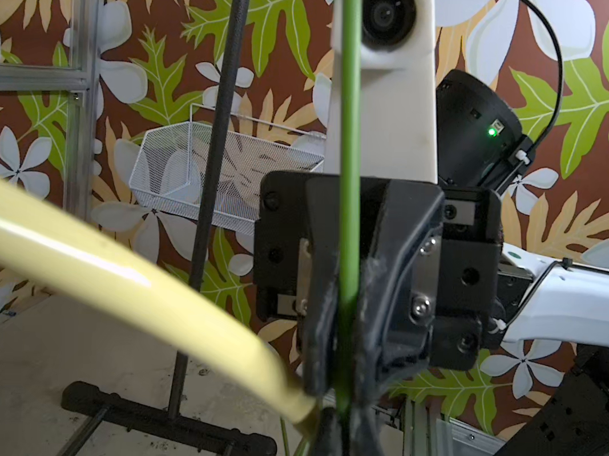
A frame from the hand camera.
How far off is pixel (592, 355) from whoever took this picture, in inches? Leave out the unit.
14.4

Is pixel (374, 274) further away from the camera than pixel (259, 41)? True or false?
false

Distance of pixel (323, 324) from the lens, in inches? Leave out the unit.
3.4

